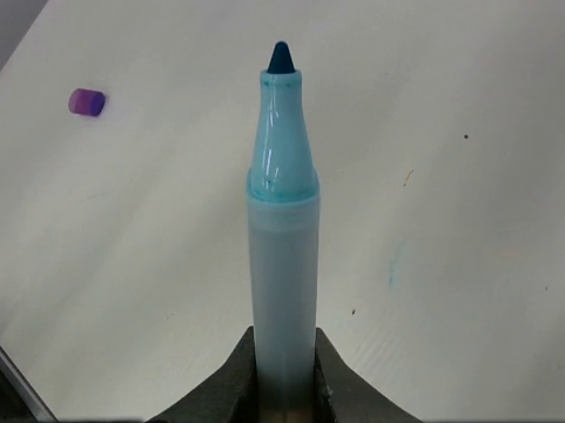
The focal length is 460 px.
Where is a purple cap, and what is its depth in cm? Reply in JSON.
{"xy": [86, 101], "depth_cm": 44.6}
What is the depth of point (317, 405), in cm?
10.0
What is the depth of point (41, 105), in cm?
49.7
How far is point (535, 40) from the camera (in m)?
0.30
